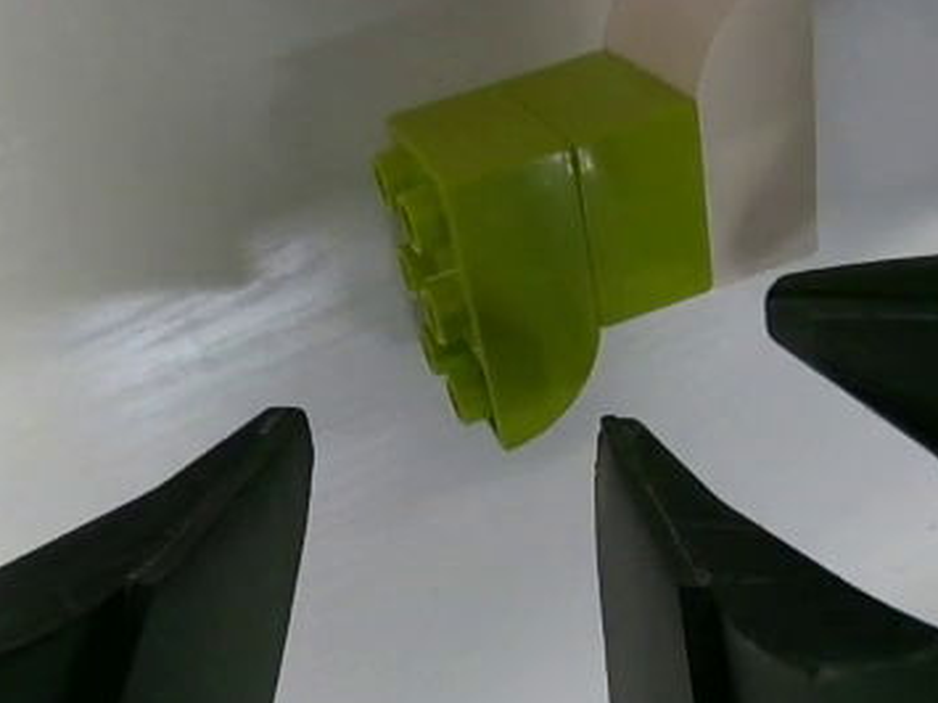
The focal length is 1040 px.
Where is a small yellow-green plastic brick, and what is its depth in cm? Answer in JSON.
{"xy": [630, 128], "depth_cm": 14.5}
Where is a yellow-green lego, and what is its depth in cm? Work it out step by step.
Pixel: (542, 191)
Opposite edges: (414, 292), (705, 204)
Size in pixels = sqrt((705 - 414)**2 + (292 - 204)**2) = 304 px
Real size ~ 4.5 cm
Depth = focal length * real size / size in pixels = 1040 * 4.5 / 304 = 15.4 cm
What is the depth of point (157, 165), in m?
0.156
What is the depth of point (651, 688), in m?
0.093
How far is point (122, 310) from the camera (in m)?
0.165
